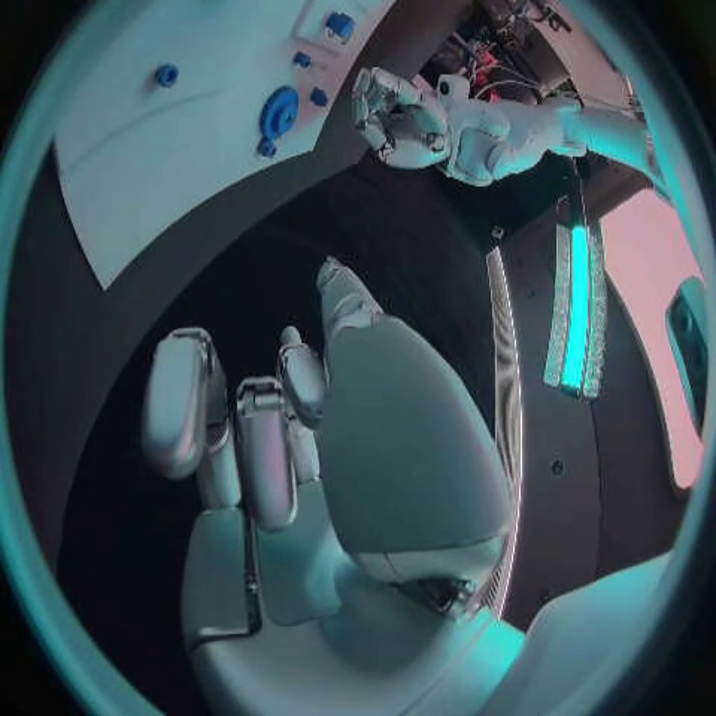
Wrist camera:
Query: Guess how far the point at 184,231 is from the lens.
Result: about 18.0 cm
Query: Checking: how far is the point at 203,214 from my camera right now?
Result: about 19.6 cm
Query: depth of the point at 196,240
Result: about 21.5 cm
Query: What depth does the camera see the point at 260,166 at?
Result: about 23.2 cm
